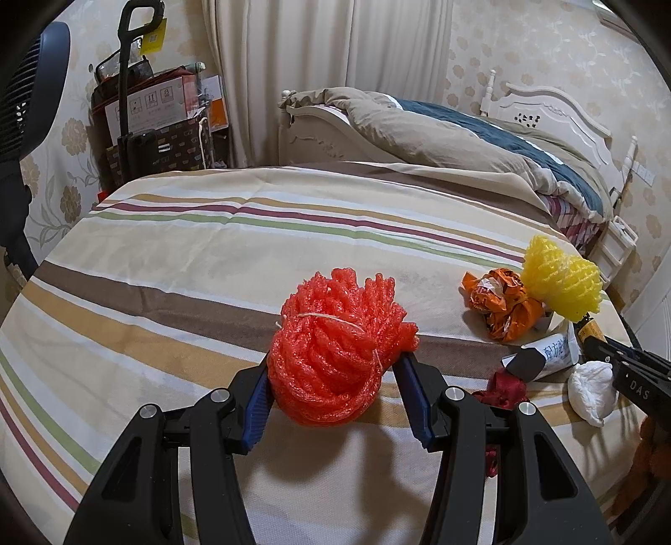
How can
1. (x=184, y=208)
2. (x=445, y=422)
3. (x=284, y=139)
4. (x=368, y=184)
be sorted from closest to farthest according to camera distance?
(x=445, y=422)
(x=184, y=208)
(x=368, y=184)
(x=284, y=139)

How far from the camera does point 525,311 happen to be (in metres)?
0.144

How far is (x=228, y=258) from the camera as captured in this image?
0.198m

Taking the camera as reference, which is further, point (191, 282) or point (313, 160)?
point (313, 160)

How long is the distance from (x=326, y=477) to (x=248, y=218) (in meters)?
0.230

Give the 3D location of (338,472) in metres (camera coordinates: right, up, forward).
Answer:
(0.001, -0.092, 0.099)

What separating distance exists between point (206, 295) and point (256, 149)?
183.8 centimetres

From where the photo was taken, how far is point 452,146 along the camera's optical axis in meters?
0.436

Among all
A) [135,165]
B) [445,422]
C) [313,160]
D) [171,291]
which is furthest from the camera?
[313,160]

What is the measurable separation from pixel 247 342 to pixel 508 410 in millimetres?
140

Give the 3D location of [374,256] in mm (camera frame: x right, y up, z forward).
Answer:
(31, 21, 214)

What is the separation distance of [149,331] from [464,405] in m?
0.185

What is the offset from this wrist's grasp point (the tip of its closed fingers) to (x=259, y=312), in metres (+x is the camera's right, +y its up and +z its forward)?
(-0.051, 0.015, 0.034)

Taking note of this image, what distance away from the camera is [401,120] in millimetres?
538

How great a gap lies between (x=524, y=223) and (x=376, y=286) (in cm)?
33.6

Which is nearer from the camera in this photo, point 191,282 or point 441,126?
point 191,282

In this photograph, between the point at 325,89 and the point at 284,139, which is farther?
the point at 284,139

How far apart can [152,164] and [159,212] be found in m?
0.466

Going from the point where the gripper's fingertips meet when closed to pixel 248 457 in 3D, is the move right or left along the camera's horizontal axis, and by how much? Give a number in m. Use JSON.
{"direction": "left", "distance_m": 0.043}

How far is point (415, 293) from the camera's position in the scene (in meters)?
0.188

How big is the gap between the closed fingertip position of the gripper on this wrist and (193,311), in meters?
0.104

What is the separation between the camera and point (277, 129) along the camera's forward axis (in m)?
1.597

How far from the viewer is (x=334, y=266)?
0.661 ft

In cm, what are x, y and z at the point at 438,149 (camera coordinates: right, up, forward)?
(20.5, 26.9, 44.5)

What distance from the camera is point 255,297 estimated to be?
17.3 cm

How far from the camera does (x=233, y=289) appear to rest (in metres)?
0.175

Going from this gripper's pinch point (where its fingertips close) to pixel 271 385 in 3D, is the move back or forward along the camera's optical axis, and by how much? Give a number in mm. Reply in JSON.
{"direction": "back", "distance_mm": 44}
